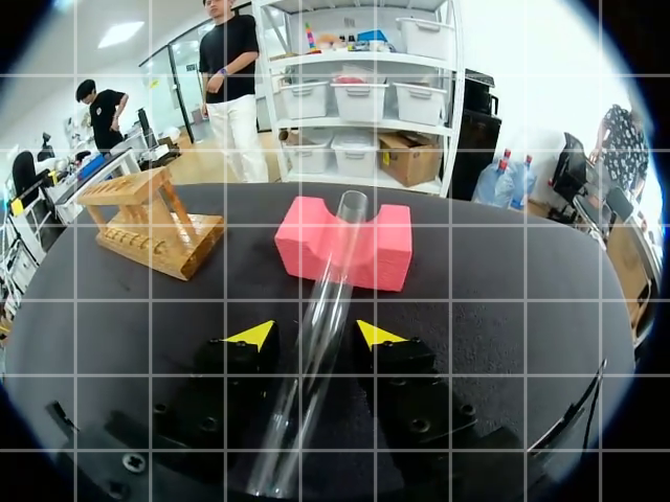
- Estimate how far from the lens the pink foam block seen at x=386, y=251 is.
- 117 millimeters
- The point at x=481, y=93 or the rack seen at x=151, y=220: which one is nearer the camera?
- the rack seen at x=151, y=220
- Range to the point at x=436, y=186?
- 1322 millimeters
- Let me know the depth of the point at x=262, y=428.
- 77 millimeters
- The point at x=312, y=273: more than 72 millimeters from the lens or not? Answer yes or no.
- yes
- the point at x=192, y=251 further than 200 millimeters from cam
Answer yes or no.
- no
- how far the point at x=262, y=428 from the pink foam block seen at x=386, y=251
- 115 millimeters
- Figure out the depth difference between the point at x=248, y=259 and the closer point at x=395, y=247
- 53 millimeters
